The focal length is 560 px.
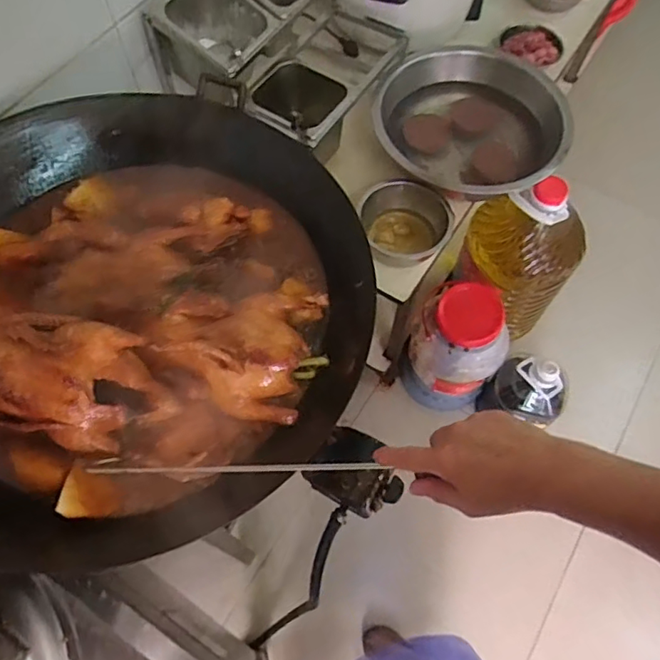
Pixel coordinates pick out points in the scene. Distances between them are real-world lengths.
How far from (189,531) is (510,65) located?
103.7 centimetres

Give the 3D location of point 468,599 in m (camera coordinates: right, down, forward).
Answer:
(0.333, 0.649, 1.335)

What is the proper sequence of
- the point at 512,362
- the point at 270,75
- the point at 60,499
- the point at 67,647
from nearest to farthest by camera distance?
1. the point at 60,499
2. the point at 67,647
3. the point at 270,75
4. the point at 512,362

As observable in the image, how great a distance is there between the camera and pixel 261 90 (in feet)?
3.613

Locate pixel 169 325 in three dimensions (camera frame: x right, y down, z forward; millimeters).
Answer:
(-207, -6, 717)

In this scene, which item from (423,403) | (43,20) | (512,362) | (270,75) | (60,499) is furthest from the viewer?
(423,403)

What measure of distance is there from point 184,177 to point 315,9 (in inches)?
28.27

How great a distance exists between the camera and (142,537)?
1.897ft

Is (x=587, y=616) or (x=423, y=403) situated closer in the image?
(x=587, y=616)

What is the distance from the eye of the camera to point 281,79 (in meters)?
1.097

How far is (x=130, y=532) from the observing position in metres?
0.578

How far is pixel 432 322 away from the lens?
1.271m

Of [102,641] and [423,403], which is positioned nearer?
[102,641]

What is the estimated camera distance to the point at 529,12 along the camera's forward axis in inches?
62.41

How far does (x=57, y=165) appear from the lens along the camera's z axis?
2.772 feet

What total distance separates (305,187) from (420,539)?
3.095ft

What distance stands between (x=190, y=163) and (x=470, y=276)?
2.691 ft

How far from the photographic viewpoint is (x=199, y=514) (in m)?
0.580

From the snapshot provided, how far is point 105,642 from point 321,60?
129.4 cm

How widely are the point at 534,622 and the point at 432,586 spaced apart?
9.46 inches

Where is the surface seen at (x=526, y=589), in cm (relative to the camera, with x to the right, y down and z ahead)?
(45.5, 60.2, 128.7)

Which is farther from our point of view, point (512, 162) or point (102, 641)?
point (512, 162)

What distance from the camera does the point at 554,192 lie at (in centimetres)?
116.9
